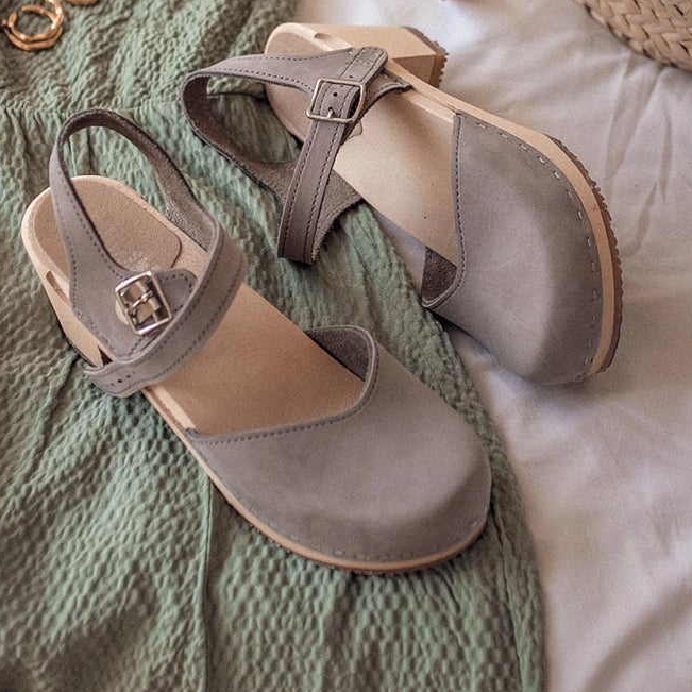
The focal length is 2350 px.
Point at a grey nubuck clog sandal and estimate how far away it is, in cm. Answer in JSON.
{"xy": [252, 374], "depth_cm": 100.7}
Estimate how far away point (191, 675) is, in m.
0.922
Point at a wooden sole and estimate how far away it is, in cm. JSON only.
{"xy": [224, 366], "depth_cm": 100.4}
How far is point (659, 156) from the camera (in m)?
1.080
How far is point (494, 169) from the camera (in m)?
1.000
